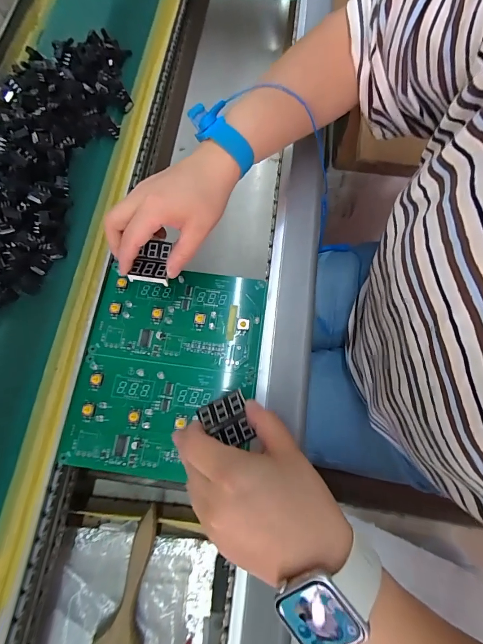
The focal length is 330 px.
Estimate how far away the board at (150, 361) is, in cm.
32.0
